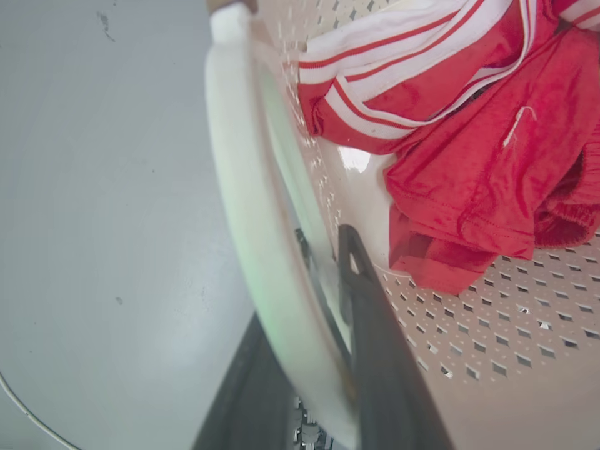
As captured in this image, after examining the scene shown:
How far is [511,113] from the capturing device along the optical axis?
220 mm

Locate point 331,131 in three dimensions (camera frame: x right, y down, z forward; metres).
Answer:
(0.026, -0.077, 0.247)

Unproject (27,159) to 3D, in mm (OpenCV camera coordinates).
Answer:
(-391, -94, 461)

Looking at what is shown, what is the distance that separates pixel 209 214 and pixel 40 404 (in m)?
0.452

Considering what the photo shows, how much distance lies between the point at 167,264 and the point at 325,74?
0.388m

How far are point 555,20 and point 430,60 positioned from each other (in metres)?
0.097

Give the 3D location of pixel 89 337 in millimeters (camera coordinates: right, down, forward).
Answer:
(-338, 180, 521)

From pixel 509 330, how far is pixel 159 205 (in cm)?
46.0

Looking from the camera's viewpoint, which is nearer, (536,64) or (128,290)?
(536,64)

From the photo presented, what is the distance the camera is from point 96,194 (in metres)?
0.473

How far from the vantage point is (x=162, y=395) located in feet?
1.807

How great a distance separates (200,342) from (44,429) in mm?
332

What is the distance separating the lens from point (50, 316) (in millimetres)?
512

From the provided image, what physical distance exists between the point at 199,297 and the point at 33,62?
40.4cm

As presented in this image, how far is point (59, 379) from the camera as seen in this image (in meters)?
0.537

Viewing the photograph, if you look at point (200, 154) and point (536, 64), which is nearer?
point (536, 64)

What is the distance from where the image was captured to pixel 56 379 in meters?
0.537

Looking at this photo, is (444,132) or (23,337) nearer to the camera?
(444,132)

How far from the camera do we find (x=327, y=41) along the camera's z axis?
232 mm

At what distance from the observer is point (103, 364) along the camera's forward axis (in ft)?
1.748

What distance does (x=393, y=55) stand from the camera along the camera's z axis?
23.3 centimetres
